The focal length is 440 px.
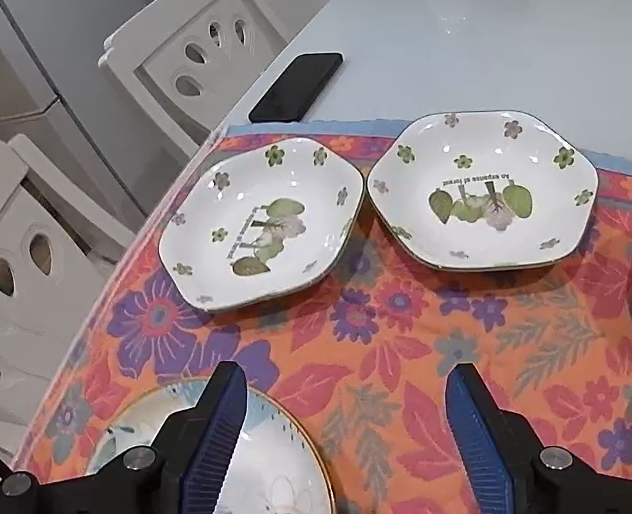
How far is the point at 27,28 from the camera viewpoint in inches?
28.55

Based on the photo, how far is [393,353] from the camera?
30.6cm

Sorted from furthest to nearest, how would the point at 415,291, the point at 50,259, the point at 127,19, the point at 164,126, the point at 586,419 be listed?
1. the point at 127,19
2. the point at 164,126
3. the point at 50,259
4. the point at 415,291
5. the point at 586,419

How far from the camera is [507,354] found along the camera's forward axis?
0.910ft

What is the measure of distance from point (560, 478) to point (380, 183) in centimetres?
31.8

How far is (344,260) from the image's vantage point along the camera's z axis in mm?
363

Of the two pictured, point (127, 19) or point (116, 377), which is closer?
point (116, 377)

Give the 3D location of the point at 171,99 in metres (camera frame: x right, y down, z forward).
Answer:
(-0.216, -0.233, 0.598)

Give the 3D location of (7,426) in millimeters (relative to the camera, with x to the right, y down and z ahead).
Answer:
(-380, 204, 408)

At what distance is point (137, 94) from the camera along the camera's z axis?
545 millimetres

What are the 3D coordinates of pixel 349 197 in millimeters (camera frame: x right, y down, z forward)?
(28, -51, 371)

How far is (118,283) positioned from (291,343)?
0.21 metres

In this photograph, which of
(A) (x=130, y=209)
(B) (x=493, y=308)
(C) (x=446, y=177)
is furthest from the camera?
(A) (x=130, y=209)

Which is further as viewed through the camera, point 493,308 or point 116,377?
point 116,377

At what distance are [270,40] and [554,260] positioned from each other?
69.2cm

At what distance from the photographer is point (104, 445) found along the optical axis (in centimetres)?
28.9

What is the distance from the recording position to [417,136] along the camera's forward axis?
0.40 m

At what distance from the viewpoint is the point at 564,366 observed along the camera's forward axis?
260 mm

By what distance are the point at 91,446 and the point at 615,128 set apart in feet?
1.99

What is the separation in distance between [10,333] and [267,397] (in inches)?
14.66

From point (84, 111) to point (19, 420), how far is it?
793mm

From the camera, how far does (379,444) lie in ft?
0.88
